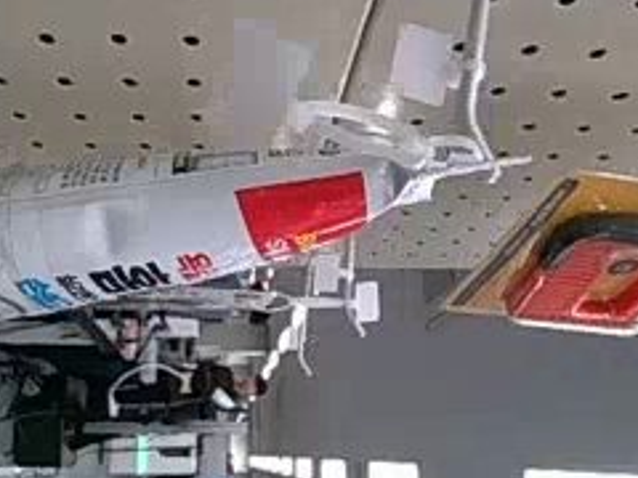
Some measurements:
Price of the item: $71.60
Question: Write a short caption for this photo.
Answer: A white package with a red label hangs from a pegboard beside another packaged item.

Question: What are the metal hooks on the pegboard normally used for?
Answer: They are used to hang packaged goods or tools on display.

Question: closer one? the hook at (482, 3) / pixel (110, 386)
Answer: the hook at (482, 3)

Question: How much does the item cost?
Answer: The item costs $71.60.

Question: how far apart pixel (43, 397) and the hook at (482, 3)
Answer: around 14.1 ft

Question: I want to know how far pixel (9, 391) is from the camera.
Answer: around 11.4 ft

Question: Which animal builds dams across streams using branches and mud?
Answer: The beaver

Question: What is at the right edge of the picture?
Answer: It is a red and black item in a package with a yellow-orange backing.

